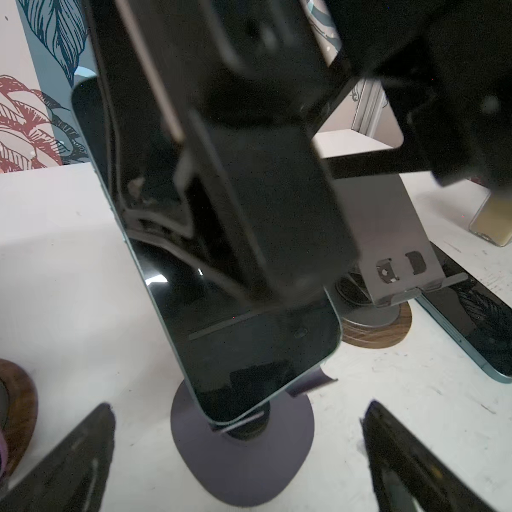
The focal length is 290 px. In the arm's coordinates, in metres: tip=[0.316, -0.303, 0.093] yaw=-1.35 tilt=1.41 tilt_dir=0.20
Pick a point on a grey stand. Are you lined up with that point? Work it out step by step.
Grey stand: pixel (240, 470)
Where the gripper would land, going straight down: (222, 501)
Offset right in the image ~ 0.009 m
Offset up in the image ~ 0.013 m
Image right, in the arm's axes = (cos(yaw), sin(yaw)) = (cos(-1.35), sin(-1.35)) = (0.219, -0.976)
Image up, in the arm's axes = (-sin(yaw), cos(yaw)) = (0.976, 0.219)
Move = offset right * image right + offset up * image up = 0.009 * (0.219, -0.976) + 0.013 * (0.976, 0.219) = (0.015, -0.006) m
New position = tip + move = (0.316, -0.303) + (0.015, -0.006) = (0.331, -0.309) m
Distance to move = sqrt(0.015**2 + (-0.006)**2) = 0.016 m
Lined up (within 0.02 m)? 0.016 < 0.02, so yes
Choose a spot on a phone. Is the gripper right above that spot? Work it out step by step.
Phone: pixel (507, 347)
Where the gripper would land, going straight down: (222, 501)
Offset right in the image ~ 0.218 m
Offset up in the image ~ 0.090 m
Image right, in the arm's axes = (cos(yaw), sin(yaw)) = (cos(-1.35), sin(-1.35)) = (0.219, -0.976)
Image up, in the arm's axes = (-sin(yaw), cos(yaw)) = (0.976, 0.219)
Move = offset right * image right + offset up * image up = 0.218 * (0.219, -0.976) + 0.090 * (0.976, 0.219) = (0.136, -0.193) m
New position = tip + move = (0.316, -0.303) + (0.136, -0.193) = (0.452, -0.496) m
Distance to move = sqrt(0.136**2 + (-0.193)**2) = 0.236 m
Lined up (within 0.02 m)? 0.236 >= 0.02, so no
